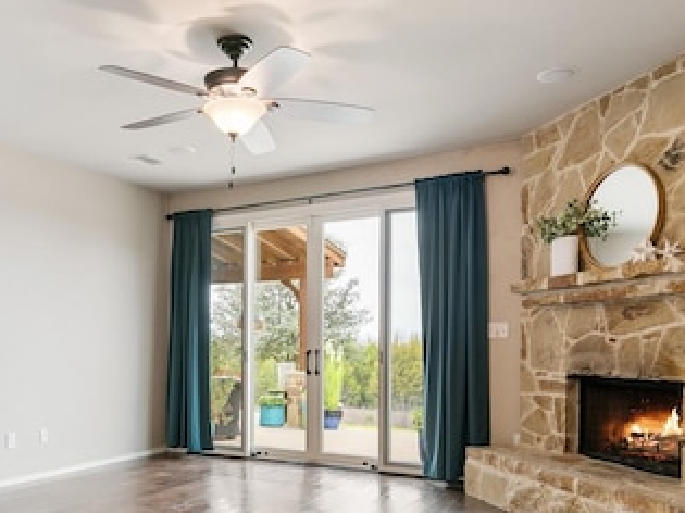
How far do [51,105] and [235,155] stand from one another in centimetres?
175

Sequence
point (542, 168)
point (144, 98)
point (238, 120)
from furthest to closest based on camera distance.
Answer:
point (542, 168) > point (144, 98) > point (238, 120)

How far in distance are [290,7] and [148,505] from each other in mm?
3527

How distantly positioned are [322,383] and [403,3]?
12.8 ft

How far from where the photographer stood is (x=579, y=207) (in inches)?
189

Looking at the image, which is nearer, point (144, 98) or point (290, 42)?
point (290, 42)

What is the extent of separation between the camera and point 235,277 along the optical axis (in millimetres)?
7012

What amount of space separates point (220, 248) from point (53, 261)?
185cm

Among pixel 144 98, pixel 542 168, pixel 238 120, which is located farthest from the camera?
pixel 542 168

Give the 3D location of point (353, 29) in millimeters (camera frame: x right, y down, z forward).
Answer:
(36, -1190, 3673)

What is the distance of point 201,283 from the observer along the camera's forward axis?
22.9 feet

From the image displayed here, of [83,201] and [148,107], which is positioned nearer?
[148,107]

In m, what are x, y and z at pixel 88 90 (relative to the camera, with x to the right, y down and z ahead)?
(-1.71, -1.09, 4.35)

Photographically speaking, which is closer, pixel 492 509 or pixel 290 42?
pixel 290 42

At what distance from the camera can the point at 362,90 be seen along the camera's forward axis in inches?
178

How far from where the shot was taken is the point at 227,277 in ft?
23.1

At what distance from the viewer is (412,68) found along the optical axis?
4.23 meters

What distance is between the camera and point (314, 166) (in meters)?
6.38

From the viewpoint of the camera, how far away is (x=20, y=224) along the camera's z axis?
555 cm

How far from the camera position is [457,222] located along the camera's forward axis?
19.2 feet

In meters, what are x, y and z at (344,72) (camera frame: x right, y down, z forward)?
(-0.01, -1.11, 4.23)

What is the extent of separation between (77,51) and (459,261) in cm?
347

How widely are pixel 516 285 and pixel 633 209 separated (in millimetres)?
1063
